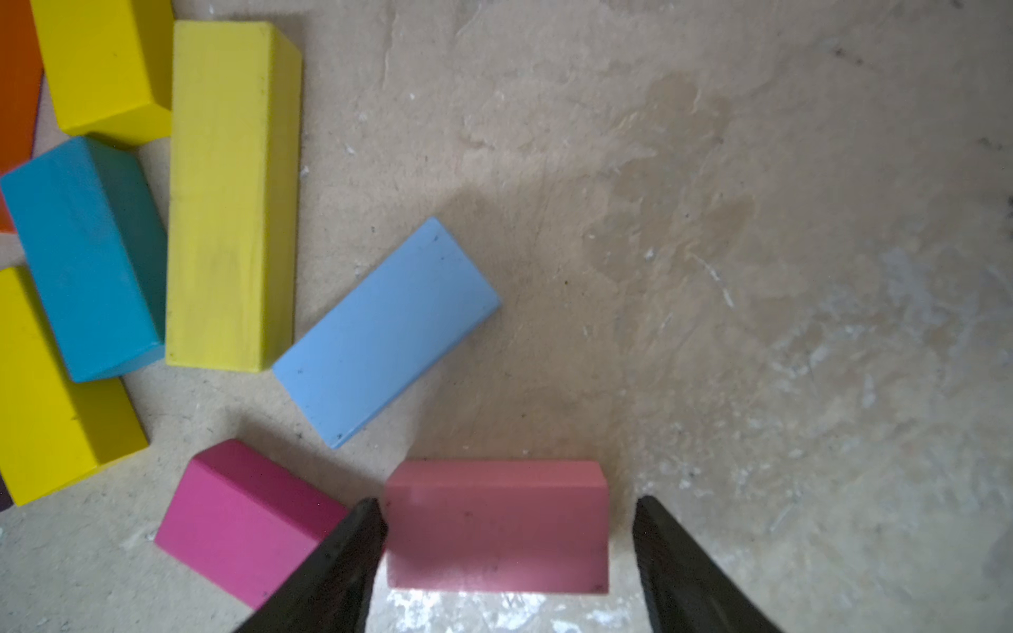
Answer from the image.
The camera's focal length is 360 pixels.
| the light blue block at pixel x=423, y=299 physical width (inches) | 1 |
